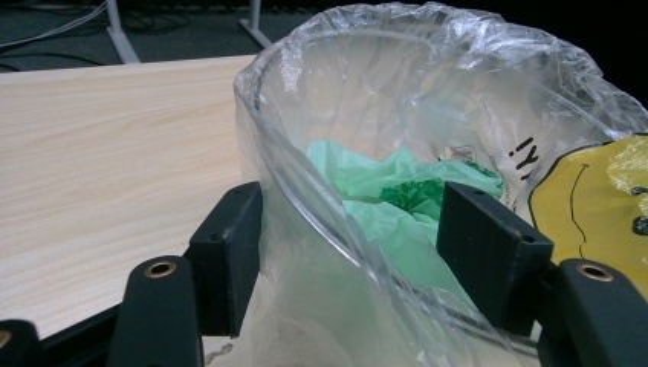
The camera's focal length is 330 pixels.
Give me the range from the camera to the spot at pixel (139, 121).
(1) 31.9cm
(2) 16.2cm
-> 1
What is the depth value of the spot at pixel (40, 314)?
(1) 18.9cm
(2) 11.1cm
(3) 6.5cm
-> 1
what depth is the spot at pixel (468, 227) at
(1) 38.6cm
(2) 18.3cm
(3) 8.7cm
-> 3
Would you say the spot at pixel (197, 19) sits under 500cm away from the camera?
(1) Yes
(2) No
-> 1
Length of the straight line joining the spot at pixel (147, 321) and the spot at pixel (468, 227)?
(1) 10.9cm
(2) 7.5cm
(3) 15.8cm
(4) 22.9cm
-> 2
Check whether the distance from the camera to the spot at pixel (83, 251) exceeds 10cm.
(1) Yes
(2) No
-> 1
